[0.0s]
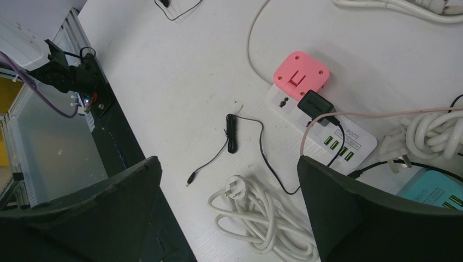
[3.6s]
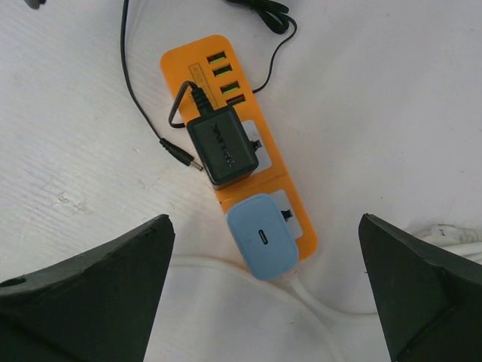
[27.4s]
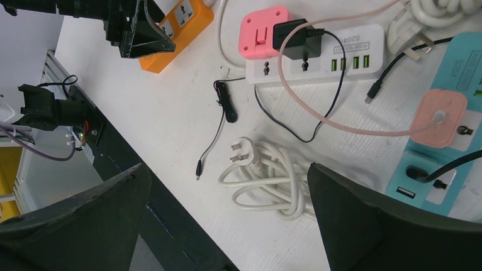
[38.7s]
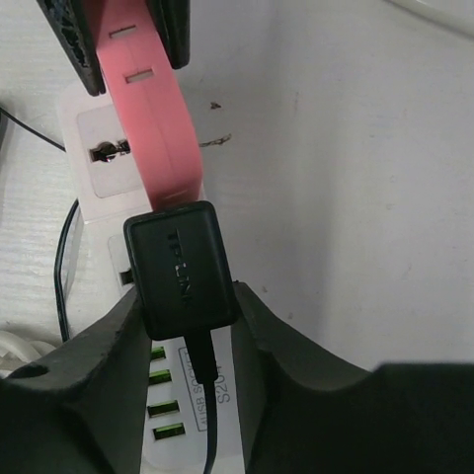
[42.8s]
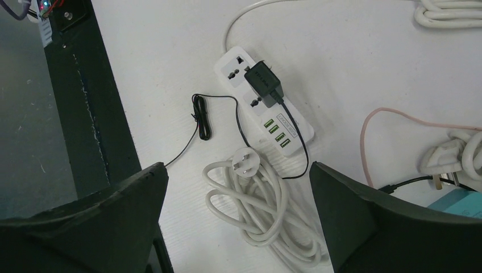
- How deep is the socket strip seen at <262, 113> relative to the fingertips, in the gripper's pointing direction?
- 5.4 inches.
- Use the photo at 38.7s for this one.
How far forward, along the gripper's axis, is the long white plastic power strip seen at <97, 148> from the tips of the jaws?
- 2.1 inches.
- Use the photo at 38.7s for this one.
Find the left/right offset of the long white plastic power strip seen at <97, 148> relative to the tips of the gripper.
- 1.5 inches to the left.
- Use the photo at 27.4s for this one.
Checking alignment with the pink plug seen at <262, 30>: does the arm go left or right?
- Right.
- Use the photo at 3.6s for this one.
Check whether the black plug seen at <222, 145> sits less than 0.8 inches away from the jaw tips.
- No.
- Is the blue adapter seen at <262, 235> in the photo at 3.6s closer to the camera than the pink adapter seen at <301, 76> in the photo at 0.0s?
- Yes.
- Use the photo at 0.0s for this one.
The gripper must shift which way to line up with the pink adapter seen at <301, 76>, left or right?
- Right.
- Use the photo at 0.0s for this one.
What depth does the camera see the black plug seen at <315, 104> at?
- 10.6 inches.
